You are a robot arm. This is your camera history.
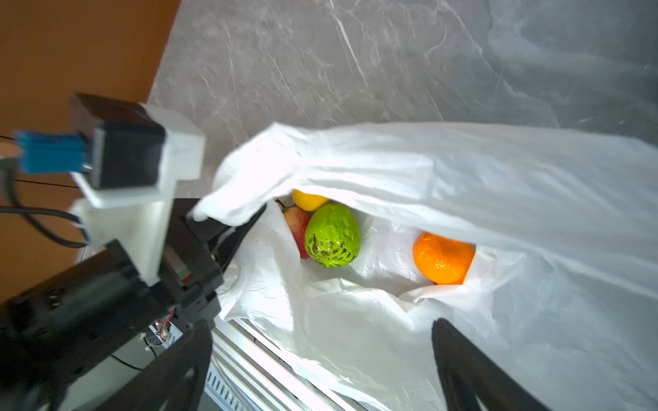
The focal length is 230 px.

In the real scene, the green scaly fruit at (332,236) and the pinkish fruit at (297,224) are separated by 0.063 metres, point to point.
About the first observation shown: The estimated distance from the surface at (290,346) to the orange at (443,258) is 0.179 metres.
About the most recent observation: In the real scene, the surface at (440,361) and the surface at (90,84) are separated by 0.709 metres, point to point.
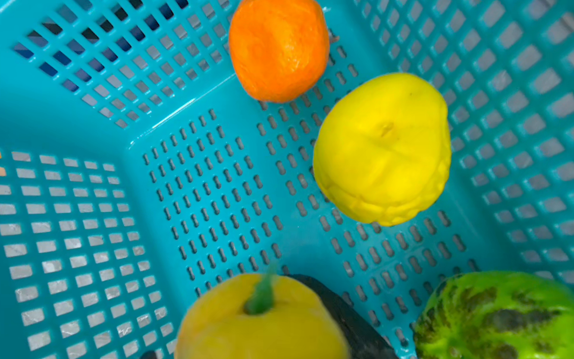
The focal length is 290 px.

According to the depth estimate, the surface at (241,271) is 0.194 metres from the camera.
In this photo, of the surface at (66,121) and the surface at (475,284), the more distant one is the surface at (66,121).
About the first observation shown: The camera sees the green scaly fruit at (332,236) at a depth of 0.265 metres.
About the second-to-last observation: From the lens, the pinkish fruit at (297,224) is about 0.309 metres away.
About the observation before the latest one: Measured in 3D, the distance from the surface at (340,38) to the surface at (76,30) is 0.507 metres.
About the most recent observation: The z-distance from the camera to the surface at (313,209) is 0.193 metres.
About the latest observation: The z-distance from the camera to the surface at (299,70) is 0.164 metres.
